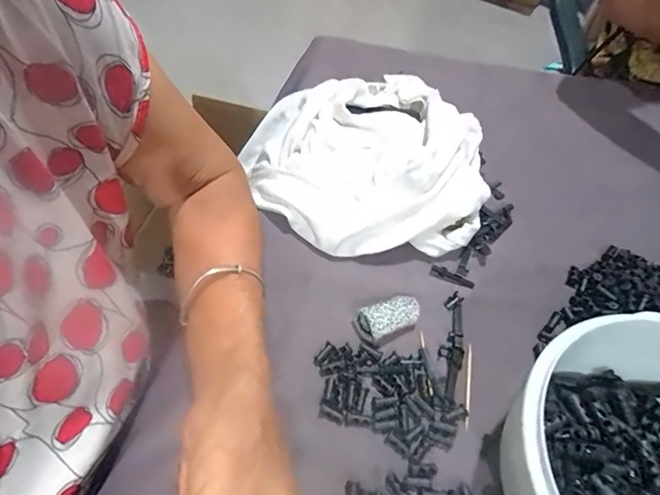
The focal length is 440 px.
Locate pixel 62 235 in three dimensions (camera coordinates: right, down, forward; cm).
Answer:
(-14.5, -0.7, 23.6)

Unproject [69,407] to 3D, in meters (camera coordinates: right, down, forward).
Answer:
(-0.156, 0.096, 0.263)

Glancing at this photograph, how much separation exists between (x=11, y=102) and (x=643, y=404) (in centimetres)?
39.6

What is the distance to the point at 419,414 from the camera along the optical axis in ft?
0.929

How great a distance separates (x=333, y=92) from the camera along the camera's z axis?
1.379ft

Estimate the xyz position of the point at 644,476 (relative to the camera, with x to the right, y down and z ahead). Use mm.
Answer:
(175, 127, 243)

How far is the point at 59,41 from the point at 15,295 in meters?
0.122

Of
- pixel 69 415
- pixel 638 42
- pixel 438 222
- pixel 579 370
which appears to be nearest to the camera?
pixel 69 415

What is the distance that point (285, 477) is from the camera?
8.27 inches

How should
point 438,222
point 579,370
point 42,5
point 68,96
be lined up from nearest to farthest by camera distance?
point 42,5, point 68,96, point 579,370, point 438,222

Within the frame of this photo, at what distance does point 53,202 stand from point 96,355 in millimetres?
99

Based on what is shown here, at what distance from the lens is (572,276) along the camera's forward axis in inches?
13.97

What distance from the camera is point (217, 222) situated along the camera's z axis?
1.006 feet

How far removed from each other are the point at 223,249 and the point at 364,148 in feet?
0.558

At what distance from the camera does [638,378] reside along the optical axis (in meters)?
0.285

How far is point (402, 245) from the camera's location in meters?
0.360

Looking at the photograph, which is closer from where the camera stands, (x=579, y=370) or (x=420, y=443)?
(x=420, y=443)

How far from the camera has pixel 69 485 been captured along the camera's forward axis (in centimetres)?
27.2

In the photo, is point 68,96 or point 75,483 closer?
point 68,96

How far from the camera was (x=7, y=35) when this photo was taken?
7.40 inches

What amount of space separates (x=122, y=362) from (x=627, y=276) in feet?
1.236

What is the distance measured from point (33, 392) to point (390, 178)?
0.278 metres

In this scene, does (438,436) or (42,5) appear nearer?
(42,5)
